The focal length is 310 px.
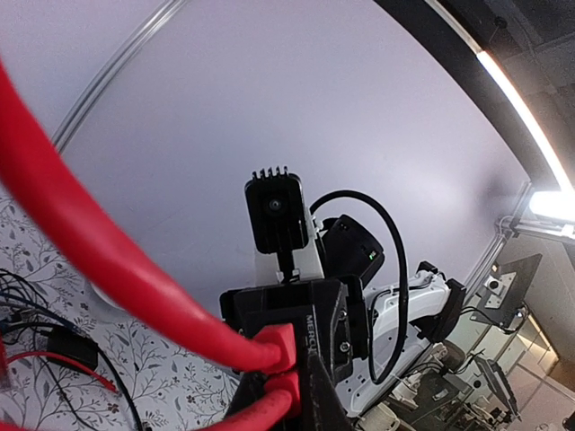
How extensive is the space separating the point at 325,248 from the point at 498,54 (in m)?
2.548

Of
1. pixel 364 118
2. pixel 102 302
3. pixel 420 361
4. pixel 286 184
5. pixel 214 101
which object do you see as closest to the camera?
pixel 286 184

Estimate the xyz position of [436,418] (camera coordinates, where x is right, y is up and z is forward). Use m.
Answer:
(1.701, -2.332, 2.600)

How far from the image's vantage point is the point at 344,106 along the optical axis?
65.6 centimetres

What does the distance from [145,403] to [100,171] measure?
0.483 metres

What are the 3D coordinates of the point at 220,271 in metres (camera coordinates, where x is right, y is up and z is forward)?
(-0.139, -0.131, 0.648)

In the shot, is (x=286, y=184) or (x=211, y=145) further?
(x=211, y=145)

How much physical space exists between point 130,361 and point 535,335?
4.402 meters

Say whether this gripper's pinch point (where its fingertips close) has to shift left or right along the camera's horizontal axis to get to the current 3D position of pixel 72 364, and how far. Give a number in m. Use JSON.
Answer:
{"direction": "left", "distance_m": 0.285}

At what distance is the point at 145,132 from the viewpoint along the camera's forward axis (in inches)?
23.55

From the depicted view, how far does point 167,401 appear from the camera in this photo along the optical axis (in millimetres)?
404

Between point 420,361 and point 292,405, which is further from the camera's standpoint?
point 420,361

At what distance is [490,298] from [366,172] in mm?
534

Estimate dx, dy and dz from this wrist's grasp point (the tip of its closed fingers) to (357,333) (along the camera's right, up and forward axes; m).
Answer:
(0.050, -0.032, 0.102)

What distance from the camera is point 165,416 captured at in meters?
0.370

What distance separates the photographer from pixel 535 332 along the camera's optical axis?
2.833 m

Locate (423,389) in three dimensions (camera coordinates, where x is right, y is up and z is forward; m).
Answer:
(0.798, -1.023, 1.432)

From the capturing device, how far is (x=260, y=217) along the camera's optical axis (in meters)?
0.192

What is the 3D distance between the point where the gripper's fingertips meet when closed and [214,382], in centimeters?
55.8

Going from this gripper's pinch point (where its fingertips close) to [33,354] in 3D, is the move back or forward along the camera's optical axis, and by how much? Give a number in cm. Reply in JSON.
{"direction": "forward", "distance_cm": 16.9}

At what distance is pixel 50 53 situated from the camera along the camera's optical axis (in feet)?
1.544

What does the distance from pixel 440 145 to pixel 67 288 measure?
0.884 meters

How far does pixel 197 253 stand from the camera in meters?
0.638

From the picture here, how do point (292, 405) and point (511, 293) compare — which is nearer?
point (292, 405)

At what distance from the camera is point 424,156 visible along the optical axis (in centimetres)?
69.3

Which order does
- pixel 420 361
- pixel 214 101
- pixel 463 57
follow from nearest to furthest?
pixel 214 101 < pixel 420 361 < pixel 463 57

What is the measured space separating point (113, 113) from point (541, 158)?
119.54 inches
